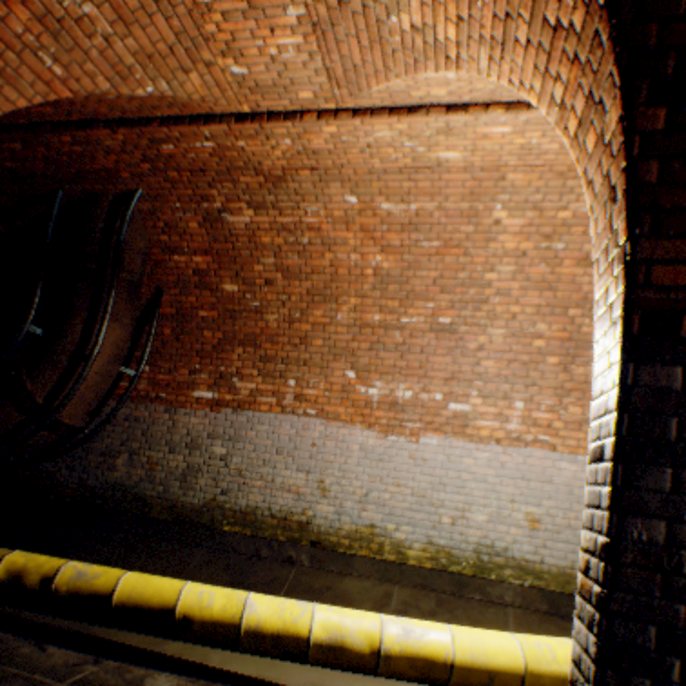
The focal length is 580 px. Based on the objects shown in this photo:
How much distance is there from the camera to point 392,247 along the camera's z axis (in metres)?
7.04

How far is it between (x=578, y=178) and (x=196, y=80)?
3.63 metres

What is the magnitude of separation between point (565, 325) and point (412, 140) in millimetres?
2854

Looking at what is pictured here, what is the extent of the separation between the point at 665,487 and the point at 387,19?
3.37 m

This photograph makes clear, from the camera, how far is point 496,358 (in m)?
7.20

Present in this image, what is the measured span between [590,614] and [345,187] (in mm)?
5215

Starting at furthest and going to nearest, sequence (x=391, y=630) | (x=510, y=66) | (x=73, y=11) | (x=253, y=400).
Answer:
(x=253, y=400) → (x=73, y=11) → (x=391, y=630) → (x=510, y=66)

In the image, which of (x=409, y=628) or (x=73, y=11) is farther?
(x=73, y=11)

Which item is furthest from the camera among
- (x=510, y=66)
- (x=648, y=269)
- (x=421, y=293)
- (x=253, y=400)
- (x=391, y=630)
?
(x=253, y=400)

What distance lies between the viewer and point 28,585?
3.90 m

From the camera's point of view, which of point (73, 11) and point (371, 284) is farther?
point (371, 284)

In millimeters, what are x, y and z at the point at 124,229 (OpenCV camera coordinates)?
(-2657, -1347, 7016)

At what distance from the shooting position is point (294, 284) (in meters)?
7.53

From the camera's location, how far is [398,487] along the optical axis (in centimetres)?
717

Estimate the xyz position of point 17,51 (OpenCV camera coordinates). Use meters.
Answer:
(-2.29, -2.02, 4.16)

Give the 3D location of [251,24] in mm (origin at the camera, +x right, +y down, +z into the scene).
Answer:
(-695, -2284, 4545)

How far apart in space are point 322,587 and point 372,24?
553 centimetres

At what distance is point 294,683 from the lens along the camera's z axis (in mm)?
4297

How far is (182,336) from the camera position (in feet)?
26.4

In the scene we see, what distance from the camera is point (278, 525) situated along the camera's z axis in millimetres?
7310

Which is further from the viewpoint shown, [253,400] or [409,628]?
[253,400]

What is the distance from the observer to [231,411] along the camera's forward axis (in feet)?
25.5

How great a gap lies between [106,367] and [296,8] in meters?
4.64
